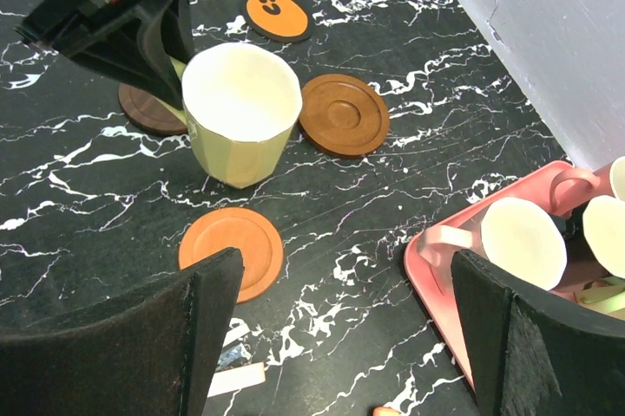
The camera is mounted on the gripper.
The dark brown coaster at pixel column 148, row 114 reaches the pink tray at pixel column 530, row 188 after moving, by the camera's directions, 42.3 cm to the right, 6.4 cm down and 12.1 cm forward.
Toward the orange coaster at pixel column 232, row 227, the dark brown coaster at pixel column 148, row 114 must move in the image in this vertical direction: down.
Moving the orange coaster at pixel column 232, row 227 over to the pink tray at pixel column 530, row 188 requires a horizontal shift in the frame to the right.
